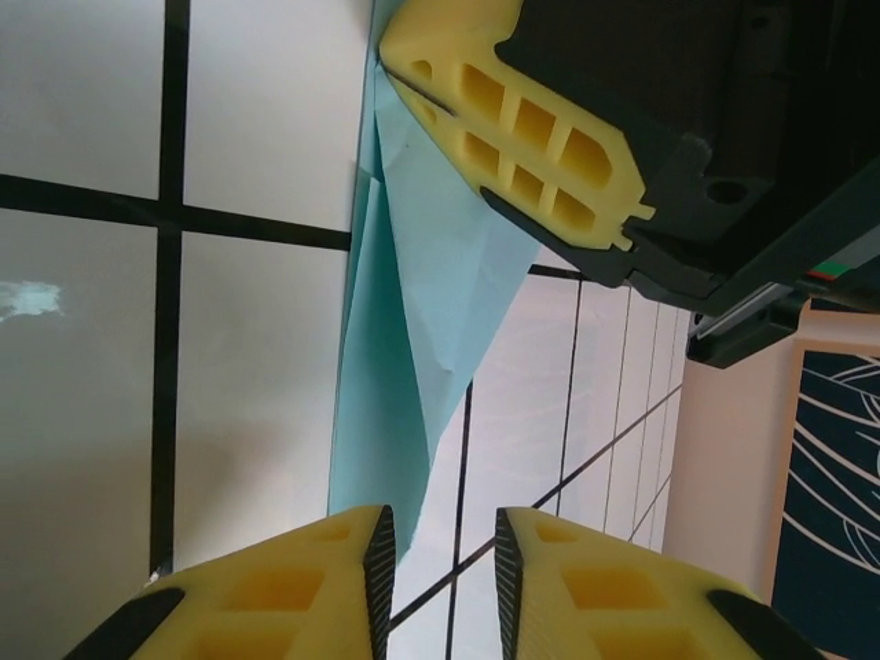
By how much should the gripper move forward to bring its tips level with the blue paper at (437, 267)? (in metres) 0.065 m
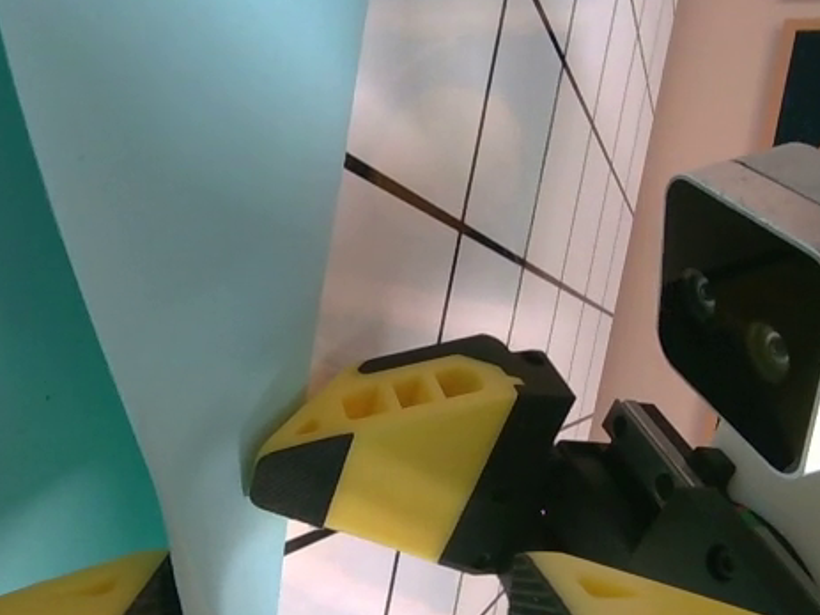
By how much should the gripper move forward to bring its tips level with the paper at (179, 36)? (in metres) 0.057 m
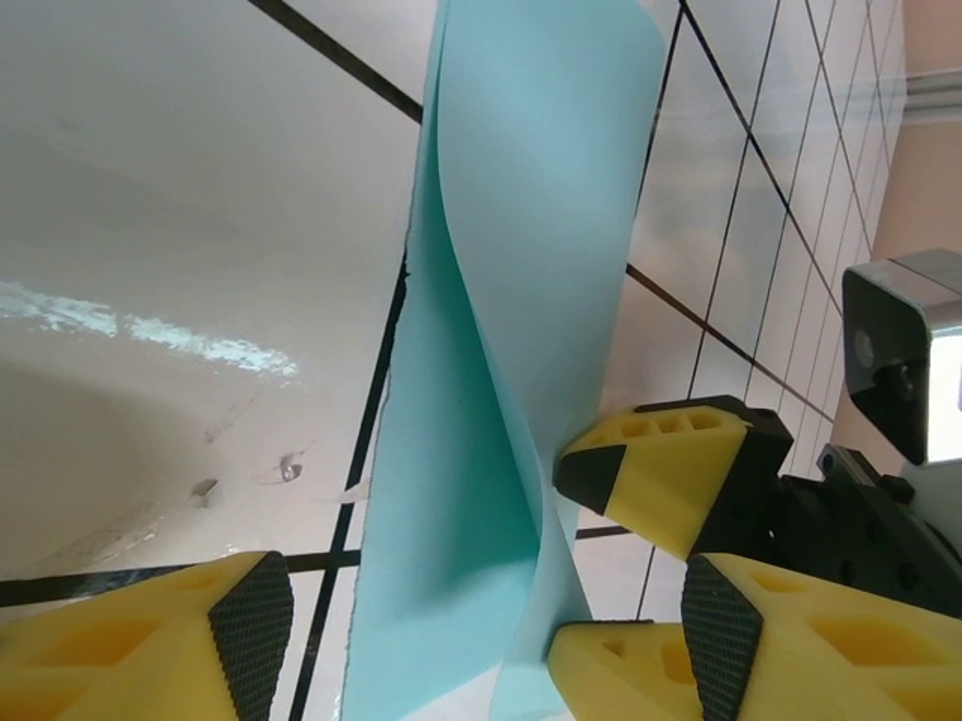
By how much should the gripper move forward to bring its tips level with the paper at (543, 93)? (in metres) 0.110 m
